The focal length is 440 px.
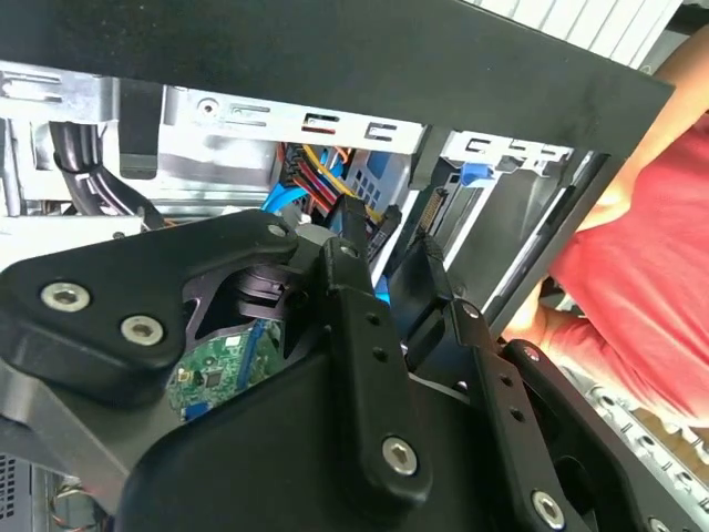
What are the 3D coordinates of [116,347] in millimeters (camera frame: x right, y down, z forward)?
(-33, 12, 62)

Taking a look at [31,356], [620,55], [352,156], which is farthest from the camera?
[620,55]

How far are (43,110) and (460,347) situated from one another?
108 millimetres

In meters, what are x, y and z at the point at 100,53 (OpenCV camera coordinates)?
(-0.052, -0.043, 0.090)

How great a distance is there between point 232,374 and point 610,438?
1.321 feet

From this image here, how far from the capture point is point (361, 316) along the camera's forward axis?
8.9 cm

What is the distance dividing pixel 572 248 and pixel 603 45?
0.42 meters

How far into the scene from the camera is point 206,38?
9.8 centimetres

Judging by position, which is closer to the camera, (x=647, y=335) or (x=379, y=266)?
(x=379, y=266)

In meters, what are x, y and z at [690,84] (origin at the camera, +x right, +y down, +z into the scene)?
(0.385, -0.204, 0.494)

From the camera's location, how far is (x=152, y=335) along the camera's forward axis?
0.220ft

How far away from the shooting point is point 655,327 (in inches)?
25.66

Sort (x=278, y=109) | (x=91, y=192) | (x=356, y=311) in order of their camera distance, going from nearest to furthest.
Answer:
(x=356, y=311), (x=278, y=109), (x=91, y=192)

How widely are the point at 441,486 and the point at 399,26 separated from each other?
110 mm

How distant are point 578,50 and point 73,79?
0.510ft

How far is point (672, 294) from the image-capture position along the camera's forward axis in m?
0.62

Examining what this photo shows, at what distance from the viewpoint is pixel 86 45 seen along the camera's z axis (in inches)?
3.46

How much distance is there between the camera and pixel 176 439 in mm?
58

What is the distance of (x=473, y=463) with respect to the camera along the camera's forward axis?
76 mm

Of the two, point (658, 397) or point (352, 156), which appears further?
point (658, 397)

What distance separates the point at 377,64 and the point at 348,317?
75mm

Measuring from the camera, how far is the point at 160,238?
8.7 centimetres

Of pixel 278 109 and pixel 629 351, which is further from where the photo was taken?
pixel 629 351
